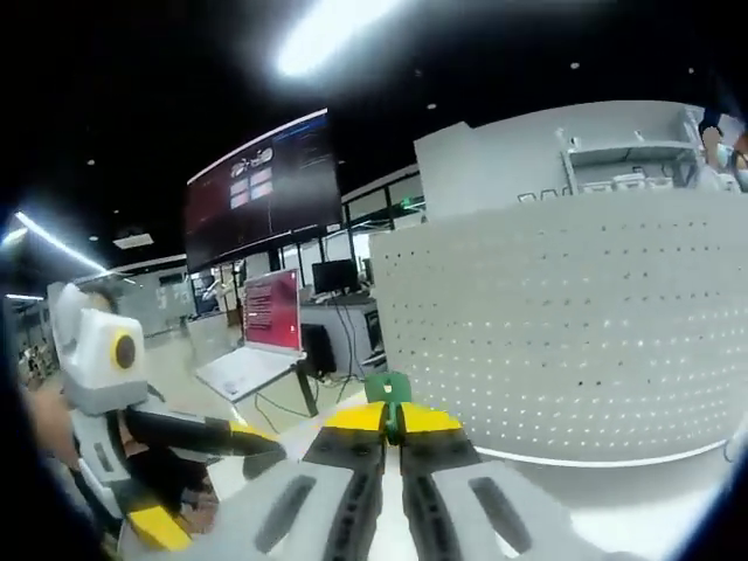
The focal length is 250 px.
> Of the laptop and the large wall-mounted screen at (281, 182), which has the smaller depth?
The large wall-mounted screen is closest.
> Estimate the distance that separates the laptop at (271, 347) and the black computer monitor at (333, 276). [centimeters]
Around 229.4 centimetres, point to point.
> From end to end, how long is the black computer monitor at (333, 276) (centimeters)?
Somewhere around 54.7 centimetres.
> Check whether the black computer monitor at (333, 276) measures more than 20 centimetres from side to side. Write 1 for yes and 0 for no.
1
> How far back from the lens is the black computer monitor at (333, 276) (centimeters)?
Somewhere near 294.0 centimetres.
